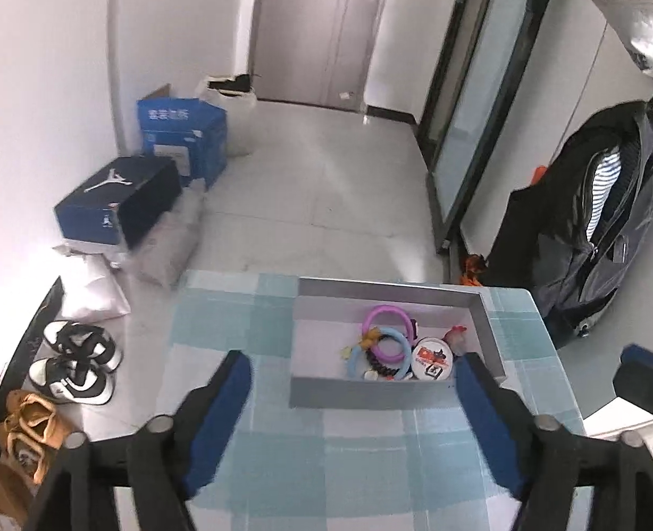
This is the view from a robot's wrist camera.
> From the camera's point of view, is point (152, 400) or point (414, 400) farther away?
point (152, 400)
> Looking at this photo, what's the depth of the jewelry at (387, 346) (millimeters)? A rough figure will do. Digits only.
313
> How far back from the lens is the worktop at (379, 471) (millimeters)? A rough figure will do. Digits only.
227
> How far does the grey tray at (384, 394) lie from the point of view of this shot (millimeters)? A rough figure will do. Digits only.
240
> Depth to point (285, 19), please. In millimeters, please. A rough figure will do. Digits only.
1723
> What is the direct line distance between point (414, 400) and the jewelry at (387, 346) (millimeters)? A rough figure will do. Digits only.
70
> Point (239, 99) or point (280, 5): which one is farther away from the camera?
point (280, 5)
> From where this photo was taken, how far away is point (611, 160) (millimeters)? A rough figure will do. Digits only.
290
